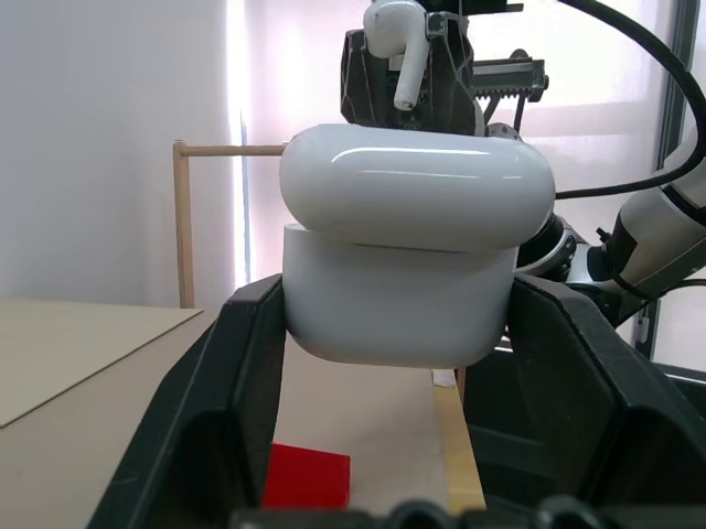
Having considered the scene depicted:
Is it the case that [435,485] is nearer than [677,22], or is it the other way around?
[435,485]

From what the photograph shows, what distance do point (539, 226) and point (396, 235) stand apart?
2.7 centimetres

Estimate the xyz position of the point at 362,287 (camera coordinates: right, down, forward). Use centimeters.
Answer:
(0.2, 0.4, 9.0)

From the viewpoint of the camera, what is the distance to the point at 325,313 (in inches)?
3.63

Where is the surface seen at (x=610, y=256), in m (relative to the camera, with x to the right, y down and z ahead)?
(0.195, -0.009, 0.326)

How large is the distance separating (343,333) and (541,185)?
0.049 meters

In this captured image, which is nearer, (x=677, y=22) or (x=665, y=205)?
(x=665, y=205)

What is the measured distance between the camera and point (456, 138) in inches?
3.16

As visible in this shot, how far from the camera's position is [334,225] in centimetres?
8.1

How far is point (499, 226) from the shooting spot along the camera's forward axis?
0.257 ft

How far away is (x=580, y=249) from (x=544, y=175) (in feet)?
0.961

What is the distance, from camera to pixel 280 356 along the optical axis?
0.313 feet

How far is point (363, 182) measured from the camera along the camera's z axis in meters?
0.076

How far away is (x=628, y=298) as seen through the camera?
32.9cm

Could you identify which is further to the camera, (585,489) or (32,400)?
(32,400)

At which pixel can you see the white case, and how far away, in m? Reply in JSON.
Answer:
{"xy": [399, 266], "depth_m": 0.089}

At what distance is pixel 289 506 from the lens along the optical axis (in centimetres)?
27.9

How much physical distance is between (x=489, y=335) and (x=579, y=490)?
0.110 ft
